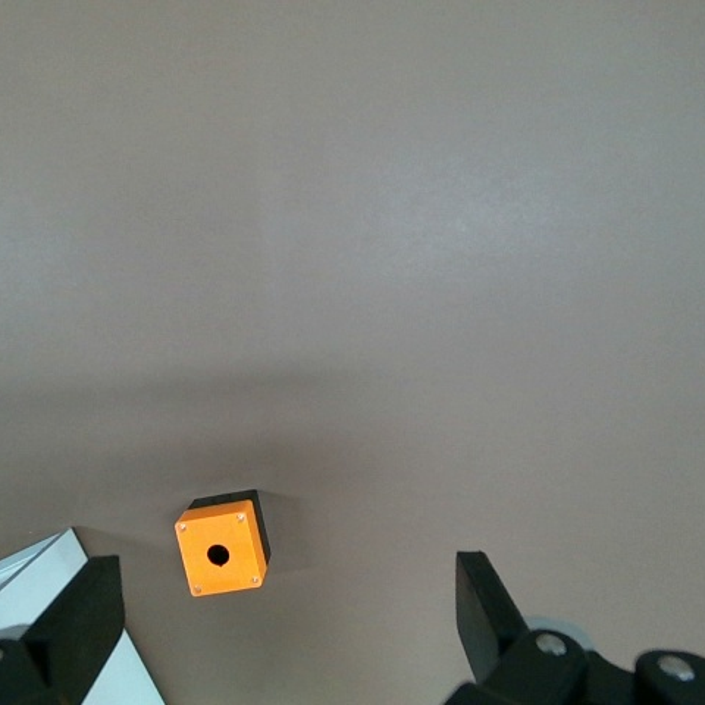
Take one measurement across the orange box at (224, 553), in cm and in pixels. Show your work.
True size ≈ 9.3 cm
Opposite edges: (214, 497), (232, 591)
Apparent size = √((232 - 214)² + (591 - 497)²) = 96 px
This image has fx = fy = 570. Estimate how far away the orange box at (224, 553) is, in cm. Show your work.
Distance = focal length · true size / apparent size = 570 · 9.3 / 96 = 55.2 cm
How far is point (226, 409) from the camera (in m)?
0.59
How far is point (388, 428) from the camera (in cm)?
58.6
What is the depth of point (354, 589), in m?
0.61
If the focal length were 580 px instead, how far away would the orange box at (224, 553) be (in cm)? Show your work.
Distance = focal length · true size / apparent size = 580 · 9.3 / 96 = 56.2 cm
